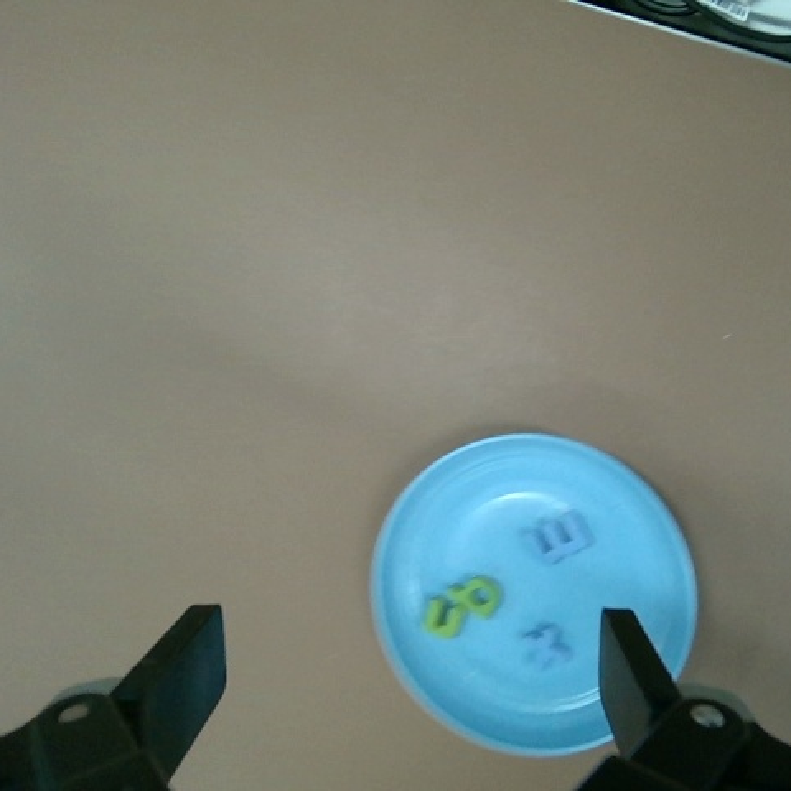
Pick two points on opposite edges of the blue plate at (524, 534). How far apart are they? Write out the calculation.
Actual span ≈ 20.1 cm
Edge pixels: (417, 699), (643, 483)
Span in pixels = √((643 − 417)² + (699 − 483)²) = 313 px
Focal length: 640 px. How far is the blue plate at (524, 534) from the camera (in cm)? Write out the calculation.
Depth = focal length × actual span ÷ span in pixels = 640 × 20.1 ÷ 313 = 41.1 cm
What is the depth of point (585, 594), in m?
0.406
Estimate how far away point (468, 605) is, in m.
0.420
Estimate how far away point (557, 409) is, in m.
0.418
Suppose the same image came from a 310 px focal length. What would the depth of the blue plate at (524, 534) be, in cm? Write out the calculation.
Depth = focal length × actual span ÷ span in pixels = 310 × 20.1 ÷ 313 = 19.9 cm
